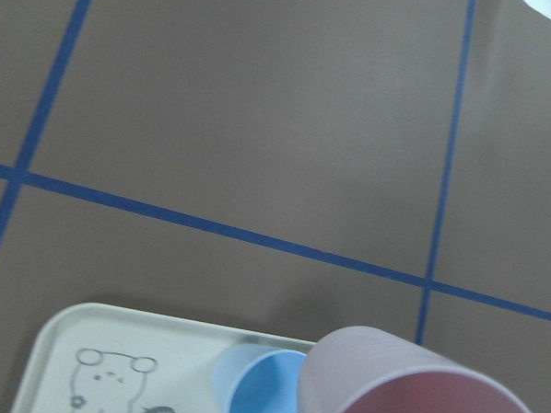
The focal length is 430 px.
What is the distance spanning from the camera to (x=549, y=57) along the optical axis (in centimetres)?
58.5

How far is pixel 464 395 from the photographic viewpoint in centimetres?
17.1

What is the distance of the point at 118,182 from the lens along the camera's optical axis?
0.346 m

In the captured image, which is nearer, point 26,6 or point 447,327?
point 26,6

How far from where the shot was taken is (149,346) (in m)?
0.339

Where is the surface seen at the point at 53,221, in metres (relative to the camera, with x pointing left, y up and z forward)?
(0.168, -0.011, 0.324)

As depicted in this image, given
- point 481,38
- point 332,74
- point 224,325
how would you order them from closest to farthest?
1. point 224,325
2. point 332,74
3. point 481,38

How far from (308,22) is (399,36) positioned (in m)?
0.115

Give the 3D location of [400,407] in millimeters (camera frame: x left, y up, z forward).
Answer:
(-55, -88, 187)

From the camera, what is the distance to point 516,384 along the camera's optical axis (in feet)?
1.623

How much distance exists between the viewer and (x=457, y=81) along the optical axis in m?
0.510

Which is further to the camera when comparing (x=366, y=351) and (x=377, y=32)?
(x=377, y=32)

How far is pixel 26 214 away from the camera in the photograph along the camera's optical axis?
1.042ft

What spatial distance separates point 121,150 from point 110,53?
82mm

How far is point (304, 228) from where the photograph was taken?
0.408m

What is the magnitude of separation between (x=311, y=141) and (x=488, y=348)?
311 millimetres

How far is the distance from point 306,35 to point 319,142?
11.0 cm

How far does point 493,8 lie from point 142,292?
1.776ft

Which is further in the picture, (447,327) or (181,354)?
(447,327)

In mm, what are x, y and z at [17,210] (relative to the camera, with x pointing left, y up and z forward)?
(191, -3, 315)

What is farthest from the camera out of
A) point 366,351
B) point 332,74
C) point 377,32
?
point 377,32

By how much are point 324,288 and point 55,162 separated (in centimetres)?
25.6

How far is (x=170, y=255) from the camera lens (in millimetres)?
356
